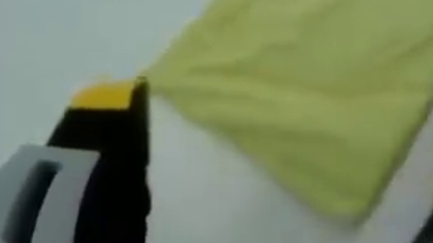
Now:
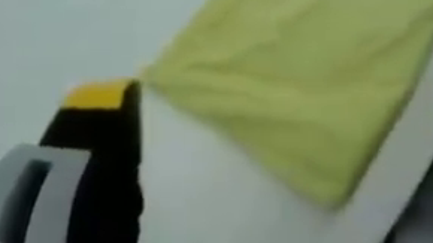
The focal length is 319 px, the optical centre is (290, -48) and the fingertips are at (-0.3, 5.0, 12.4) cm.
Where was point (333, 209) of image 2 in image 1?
[352, 226]
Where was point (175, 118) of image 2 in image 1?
[181, 125]
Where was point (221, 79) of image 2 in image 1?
[229, 84]
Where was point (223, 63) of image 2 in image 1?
[230, 66]
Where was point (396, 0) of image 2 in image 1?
[418, 0]
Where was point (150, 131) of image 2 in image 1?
[157, 133]
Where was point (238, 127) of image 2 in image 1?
[246, 137]
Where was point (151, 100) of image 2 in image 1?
[158, 103]
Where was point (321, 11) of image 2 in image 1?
[340, 9]
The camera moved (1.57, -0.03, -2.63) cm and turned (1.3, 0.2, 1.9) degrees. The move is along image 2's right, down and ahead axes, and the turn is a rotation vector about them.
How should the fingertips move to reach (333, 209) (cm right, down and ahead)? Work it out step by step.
Same point in image 1: (352, 226)
Lens distortion: too large to triangulate
Depth by eye ≈ 18.0 cm
Right of the camera ≈ 3.2 cm
Down from the camera ≈ 19.3 cm
From the fingertips = (right, down, depth) - fingertips = (3.2, 19.3, 18.0) - (-0.3, 5.0, 12.4) = (3.5, 14.3, 5.6) cm
Between the fingers? no
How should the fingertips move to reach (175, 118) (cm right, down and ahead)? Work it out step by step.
Same point in image 1: (181, 125)
Lens distortion: significant, but it mostly cancels in the depth
Without the rotation = (181, 125) rotated by (-1.3, -0.2, -1.9) degrees = (184, 138)
Disparity in y = 138 - 118 = 20 px
Pixels from centre = 138 - (-48) = 186 px
Depth = (focal length × move down - pixels from centre × move ahead) / disparity = (319 × (-0.03) - 186 × (-2.63)) / 20 = (-9.57 - (-489.18)) / 20 = 479.61 / 20 = 24.0 cm
Right of the camera ≈ -10.1 cm
Down from the camera ≈ 14.7 cm
From the fingertips = (right, down, depth) - fingertips = (-10.1, 14.7, 24.0) - (-0.3, 5.0, 12.4) = (-9.8, 9.7, 11.6) cm
Between the fingers? no
